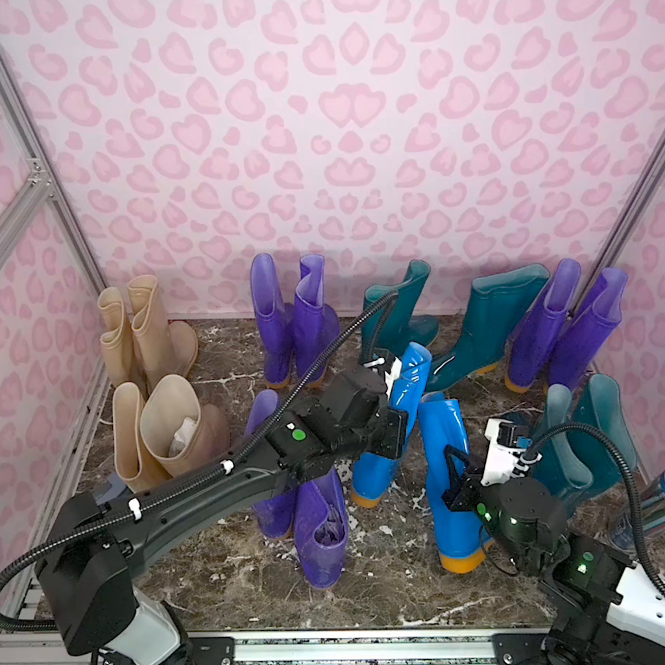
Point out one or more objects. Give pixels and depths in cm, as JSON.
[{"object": "beige rain boot", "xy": [110, 302], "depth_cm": 90.1}, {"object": "beige rain boot lying", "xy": [126, 394], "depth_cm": 77.7}, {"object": "left back aluminium post", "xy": [82, 281], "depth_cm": 113.4}]
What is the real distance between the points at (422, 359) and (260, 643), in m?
0.530
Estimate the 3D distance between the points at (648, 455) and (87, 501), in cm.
107.9
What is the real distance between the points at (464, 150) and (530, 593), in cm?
81.8
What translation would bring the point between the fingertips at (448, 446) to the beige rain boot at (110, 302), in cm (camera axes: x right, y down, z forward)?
-59.2, -24.3, 13.8
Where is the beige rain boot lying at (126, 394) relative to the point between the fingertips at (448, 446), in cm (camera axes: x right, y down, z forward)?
-51.3, -8.2, 1.4
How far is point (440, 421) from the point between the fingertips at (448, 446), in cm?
4.6
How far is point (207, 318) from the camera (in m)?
1.239
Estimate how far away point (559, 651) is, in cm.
65.6
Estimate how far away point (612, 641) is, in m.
0.623
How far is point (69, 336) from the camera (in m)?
1.083
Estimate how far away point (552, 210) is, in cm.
105.3
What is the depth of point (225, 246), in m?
1.120
